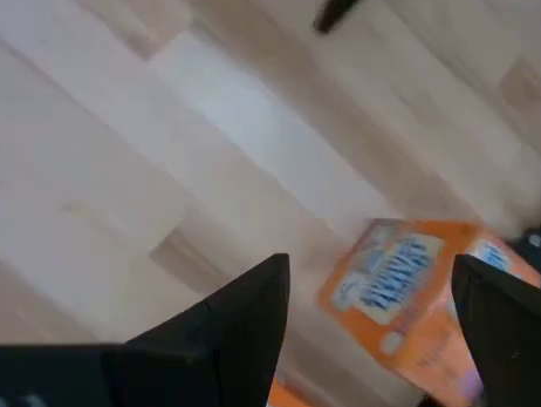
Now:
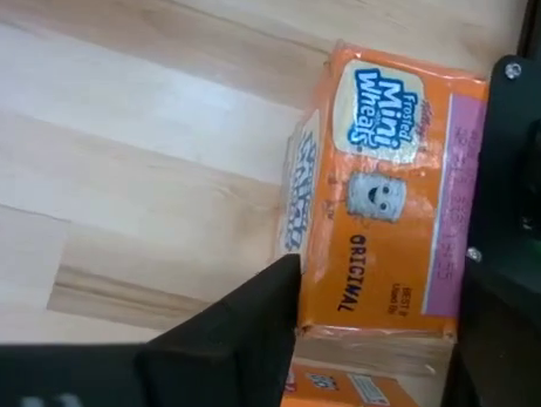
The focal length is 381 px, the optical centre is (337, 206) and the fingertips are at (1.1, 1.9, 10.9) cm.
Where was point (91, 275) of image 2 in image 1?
[191, 246]
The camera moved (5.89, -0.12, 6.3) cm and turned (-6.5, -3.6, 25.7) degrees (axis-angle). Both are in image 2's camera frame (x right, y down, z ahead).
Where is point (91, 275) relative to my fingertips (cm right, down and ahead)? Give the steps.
In image 1: (191, 246)
Lens distortion: small
With the camera's turn undone = (191, 246) rotated by (6.5, 3.6, -25.7) degrees = (240, 256)
Shift in x = 240 - 91 = 149 px
Pixels from centre = 240 - 337 = -97 px
Depth = (focal length * move right - pixels from centre * move ahead) / shift = (381 * 5.89 - (-97) * 6.3) / 149 = (2244.09 - (-611.1)) / 149 = 2855.19 / 149 = 19.2 cm
Right of the camera: about -12.6 cm
Down from the camera: about 3.5 cm
From the fingertips = (right, down, depth) - fingertips = (-12.6, 3.5, 19.2) - (1.1, 1.9, 10.9) = (-13.7, 1.6, 8.3) cm
Between the fingers? no
